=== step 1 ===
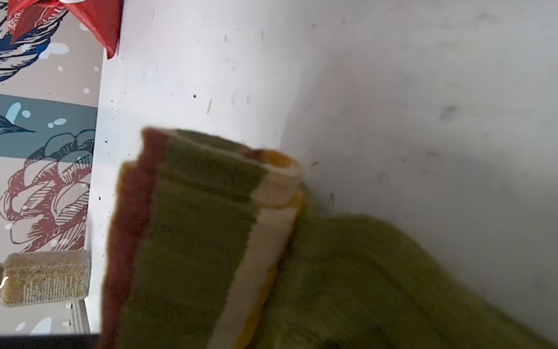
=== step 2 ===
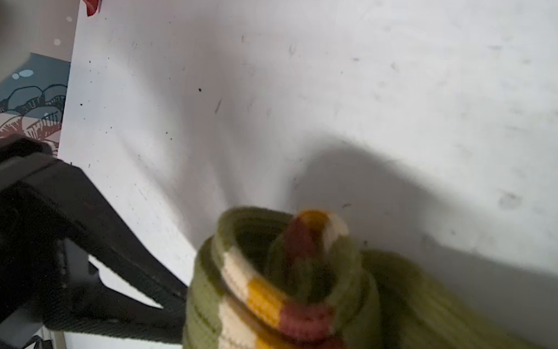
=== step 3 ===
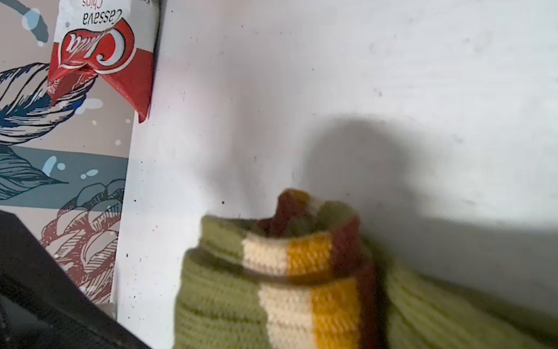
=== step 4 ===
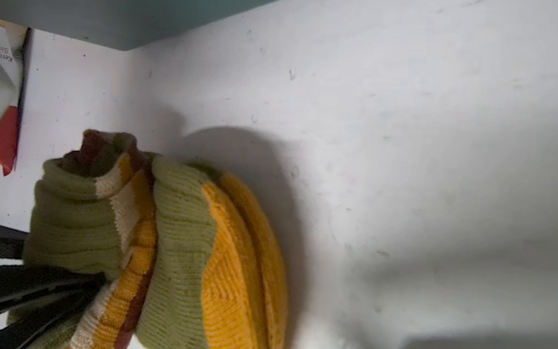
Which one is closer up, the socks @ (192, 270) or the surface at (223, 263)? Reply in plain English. The surface at (223, 263) is closest.
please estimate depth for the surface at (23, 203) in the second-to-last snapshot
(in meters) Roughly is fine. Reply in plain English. The surface at (23, 203) in the second-to-last snapshot sits about 0.59 meters away.
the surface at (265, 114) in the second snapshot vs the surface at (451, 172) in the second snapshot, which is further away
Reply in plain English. That would be the surface at (265, 114) in the second snapshot.
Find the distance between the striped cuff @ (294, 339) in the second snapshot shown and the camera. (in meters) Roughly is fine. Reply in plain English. Looks like 0.08 meters.
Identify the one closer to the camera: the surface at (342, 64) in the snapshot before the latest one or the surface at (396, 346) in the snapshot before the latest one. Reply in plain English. The surface at (396, 346) in the snapshot before the latest one, it seems.
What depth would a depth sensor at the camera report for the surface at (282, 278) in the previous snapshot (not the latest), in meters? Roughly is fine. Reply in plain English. It's roughly 0.08 meters from the lens.
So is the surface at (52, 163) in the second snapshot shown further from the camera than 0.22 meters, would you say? no
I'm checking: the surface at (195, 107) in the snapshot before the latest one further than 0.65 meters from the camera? no
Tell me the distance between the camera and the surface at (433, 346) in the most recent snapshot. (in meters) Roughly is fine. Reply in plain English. About 0.09 meters from the camera.
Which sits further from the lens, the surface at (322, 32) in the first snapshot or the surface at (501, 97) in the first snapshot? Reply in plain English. The more distant is the surface at (322, 32) in the first snapshot.
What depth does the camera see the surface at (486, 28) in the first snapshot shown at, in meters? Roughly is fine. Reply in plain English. I'd estimate 0.06 meters.
